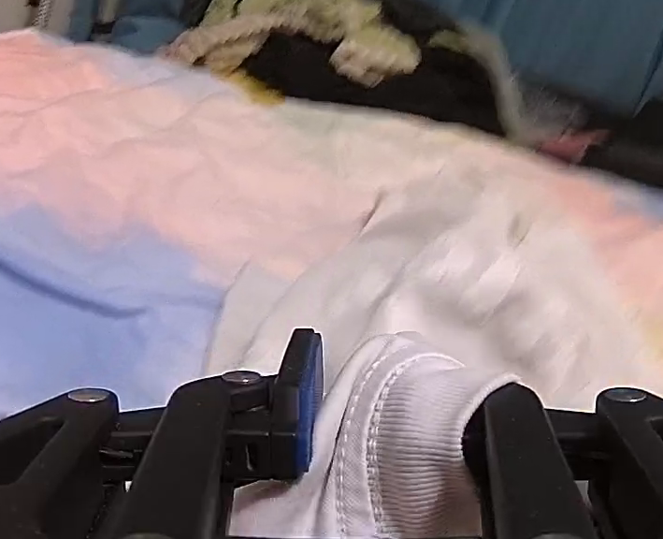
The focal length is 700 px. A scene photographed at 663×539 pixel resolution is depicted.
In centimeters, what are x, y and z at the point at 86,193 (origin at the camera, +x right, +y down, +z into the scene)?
(-15.2, -4.5, 41.5)

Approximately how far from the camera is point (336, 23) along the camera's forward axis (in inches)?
54.11

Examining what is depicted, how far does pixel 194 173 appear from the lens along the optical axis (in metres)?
0.495

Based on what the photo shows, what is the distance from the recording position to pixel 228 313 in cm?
34.3

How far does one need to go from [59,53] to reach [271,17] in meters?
0.844

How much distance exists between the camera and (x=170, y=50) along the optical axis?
1302 mm

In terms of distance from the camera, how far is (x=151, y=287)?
1.158 ft

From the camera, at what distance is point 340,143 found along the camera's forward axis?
0.675 metres

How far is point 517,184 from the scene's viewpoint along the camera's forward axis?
0.736 meters

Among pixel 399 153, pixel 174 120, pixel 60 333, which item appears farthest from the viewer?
pixel 399 153

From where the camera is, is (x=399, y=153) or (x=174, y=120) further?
(x=399, y=153)

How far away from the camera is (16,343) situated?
0.281m

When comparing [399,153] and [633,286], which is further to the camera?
[399,153]

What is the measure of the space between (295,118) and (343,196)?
158 millimetres

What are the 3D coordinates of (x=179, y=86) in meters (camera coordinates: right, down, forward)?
(-0.145, -0.170, 0.636)

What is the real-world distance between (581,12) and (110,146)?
5.586 feet

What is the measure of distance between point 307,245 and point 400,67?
3.085ft

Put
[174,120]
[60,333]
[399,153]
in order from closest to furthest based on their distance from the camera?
1. [60,333]
2. [174,120]
3. [399,153]

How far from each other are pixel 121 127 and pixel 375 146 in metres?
0.275

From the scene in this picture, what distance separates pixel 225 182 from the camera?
50.5 centimetres

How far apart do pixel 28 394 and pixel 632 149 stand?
4.183 ft

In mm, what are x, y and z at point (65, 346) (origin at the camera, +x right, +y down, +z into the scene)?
(-117, 36, 294)
